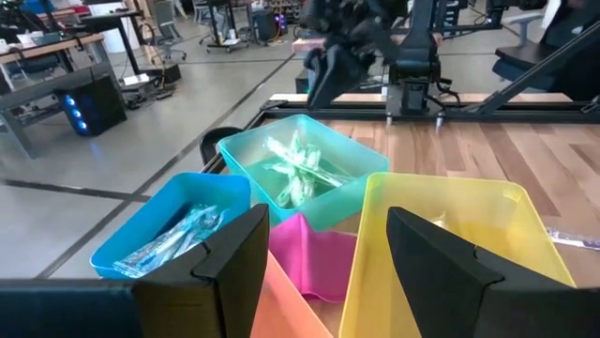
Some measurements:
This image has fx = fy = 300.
Question: After a vertical flip of this frame, where would the yellow bin located at (484, 210) appear: right or left?
A: left
B: right
Answer: B

Question: Suppose the image is cut in two down the middle and only the left piece is saved. Is the part of the yellow bin located at (484, 210) in the saved piece?
A: no
B: yes
Answer: A

